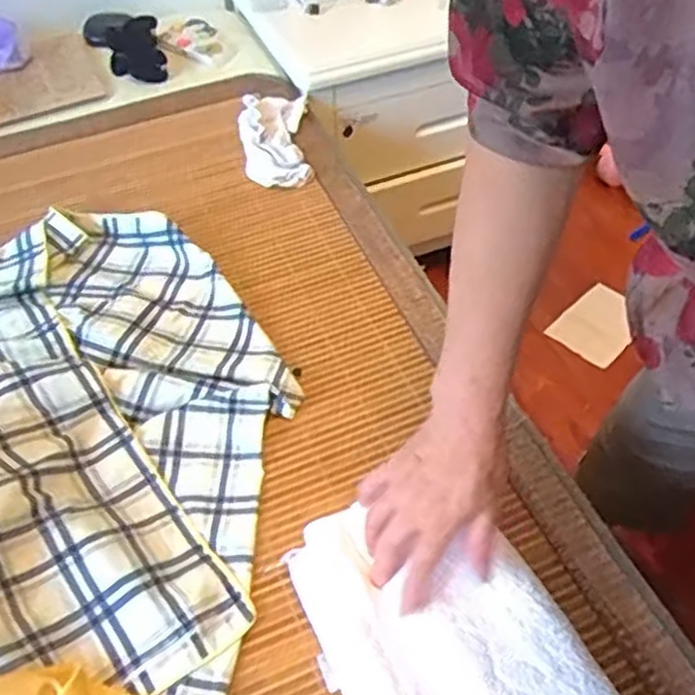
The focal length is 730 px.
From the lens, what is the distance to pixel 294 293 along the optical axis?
83.4 cm

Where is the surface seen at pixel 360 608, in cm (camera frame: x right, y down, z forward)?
(1.0, 20.5, 57.0)

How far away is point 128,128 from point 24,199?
0.178m

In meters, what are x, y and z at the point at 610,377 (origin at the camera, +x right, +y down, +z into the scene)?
(0.473, 0.053, 1.308)

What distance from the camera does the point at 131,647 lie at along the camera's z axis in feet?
1.868

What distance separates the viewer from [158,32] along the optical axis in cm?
120.6

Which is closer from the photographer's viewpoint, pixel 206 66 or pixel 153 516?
pixel 153 516

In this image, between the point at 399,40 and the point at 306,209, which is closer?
the point at 306,209

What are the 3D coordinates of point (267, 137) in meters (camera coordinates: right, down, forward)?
(-0.111, -0.289, 1.005)

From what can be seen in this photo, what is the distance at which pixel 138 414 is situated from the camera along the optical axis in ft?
2.323

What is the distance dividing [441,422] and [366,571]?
15.5 cm

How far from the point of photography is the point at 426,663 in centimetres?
52.8

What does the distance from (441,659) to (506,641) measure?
49 mm

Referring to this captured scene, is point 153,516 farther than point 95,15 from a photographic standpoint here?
No

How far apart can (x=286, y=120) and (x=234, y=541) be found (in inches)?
24.94

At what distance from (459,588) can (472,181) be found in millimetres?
297

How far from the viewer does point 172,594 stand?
588mm

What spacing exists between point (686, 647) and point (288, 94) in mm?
889

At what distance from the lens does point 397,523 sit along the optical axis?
0.545m

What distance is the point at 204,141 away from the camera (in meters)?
1.030

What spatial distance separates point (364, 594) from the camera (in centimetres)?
57.6

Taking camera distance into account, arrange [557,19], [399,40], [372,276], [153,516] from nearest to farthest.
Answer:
[557,19] → [153,516] → [372,276] → [399,40]

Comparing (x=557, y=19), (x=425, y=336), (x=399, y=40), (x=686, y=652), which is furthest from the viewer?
(x=399, y=40)
